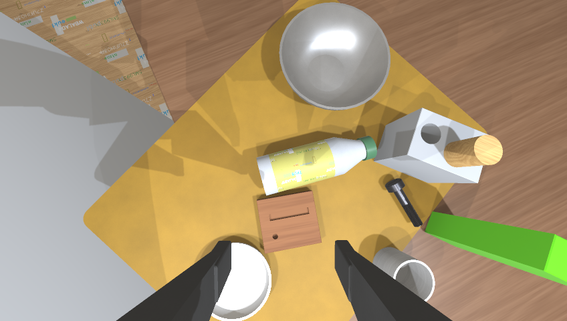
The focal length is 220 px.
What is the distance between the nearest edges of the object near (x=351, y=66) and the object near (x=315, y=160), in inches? Approx. 1.3 in
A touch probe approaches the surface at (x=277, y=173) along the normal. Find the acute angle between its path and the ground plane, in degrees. Approx. 85 deg
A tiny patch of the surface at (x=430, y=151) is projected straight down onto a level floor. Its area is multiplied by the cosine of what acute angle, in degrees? Approx. 0 deg
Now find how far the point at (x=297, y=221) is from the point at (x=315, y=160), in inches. Approx. 3.4 in
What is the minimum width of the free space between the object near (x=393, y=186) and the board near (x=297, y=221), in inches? Approx. 3.9 in
